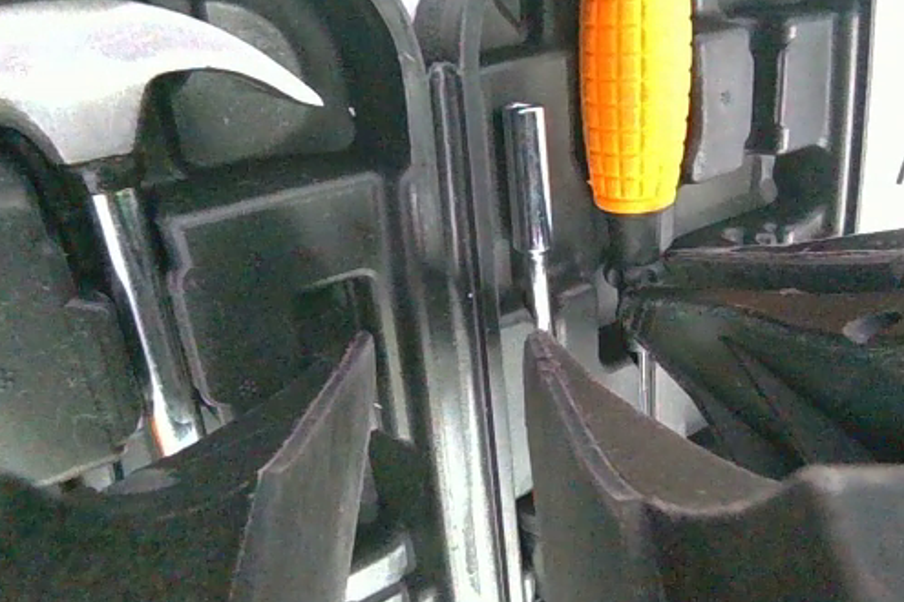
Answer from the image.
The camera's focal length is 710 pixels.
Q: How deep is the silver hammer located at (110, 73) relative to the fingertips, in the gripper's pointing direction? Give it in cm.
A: 0.7 centimetres
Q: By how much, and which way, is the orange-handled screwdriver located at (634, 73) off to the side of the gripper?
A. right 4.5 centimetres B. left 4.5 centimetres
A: A.
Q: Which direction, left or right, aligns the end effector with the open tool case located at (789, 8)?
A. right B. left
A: A.
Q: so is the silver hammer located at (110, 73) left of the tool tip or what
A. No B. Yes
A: B.
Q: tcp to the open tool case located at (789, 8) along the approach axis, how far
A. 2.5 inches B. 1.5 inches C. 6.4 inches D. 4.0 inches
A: D.
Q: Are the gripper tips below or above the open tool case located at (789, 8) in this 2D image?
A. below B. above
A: A.
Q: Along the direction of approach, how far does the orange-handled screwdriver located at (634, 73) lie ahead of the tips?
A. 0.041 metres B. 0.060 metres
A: B.
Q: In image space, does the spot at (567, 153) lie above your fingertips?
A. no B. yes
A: B.
